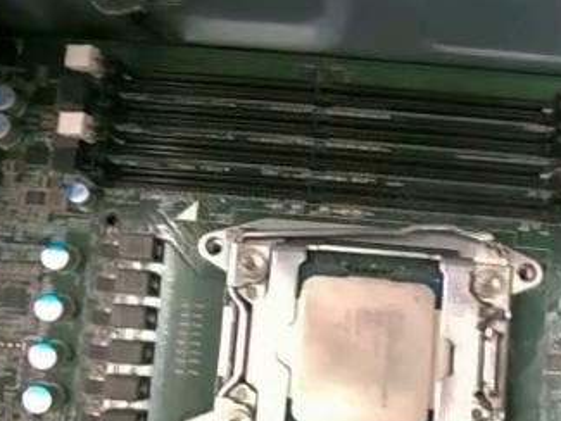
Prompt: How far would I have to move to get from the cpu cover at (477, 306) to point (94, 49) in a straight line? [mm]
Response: I get 132 mm.

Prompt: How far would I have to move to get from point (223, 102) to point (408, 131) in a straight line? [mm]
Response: I get 57 mm.

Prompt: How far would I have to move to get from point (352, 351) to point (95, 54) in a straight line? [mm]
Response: I get 112 mm.

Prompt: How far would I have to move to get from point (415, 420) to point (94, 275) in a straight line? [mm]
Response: I get 103 mm.

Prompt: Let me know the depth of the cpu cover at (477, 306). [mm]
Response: Approximately 194 mm.

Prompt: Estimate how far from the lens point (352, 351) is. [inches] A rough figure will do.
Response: I'd estimate 8 in.

